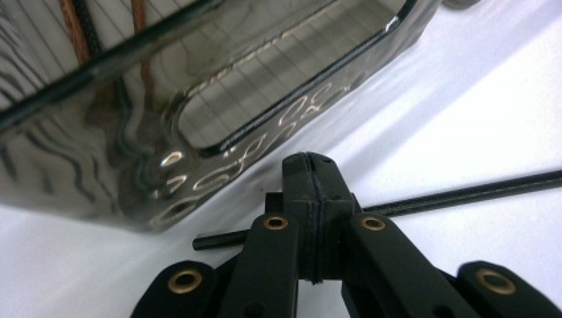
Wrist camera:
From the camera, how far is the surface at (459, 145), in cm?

Approx. 11.8 cm

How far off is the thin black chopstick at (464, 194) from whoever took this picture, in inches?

Approx. 4.4 in

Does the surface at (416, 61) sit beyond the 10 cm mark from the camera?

Yes

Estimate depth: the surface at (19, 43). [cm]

Approx. 13.9 cm

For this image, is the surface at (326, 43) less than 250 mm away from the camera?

Yes

